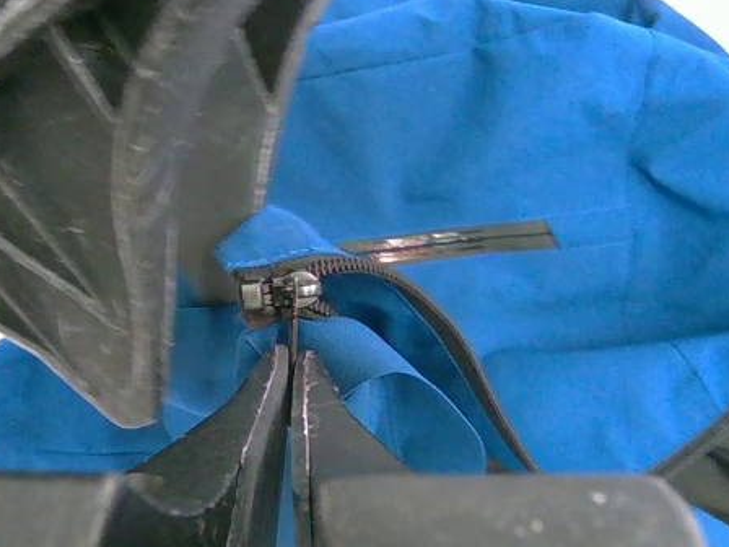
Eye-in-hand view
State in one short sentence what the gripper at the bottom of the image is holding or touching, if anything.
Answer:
The gripper's tips are pinching the pull tab of a zipper.
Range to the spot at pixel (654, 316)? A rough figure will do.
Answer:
Roughly 33cm.
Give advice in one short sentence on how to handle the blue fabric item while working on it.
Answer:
Keep the loose fabric flat and clear of the zipper teeth so that it doesn't get snagged.
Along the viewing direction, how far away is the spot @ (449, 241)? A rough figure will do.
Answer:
Roughly 33cm.
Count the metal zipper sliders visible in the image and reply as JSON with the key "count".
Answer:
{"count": 1}
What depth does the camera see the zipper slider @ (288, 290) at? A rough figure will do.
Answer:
Roughly 15cm.
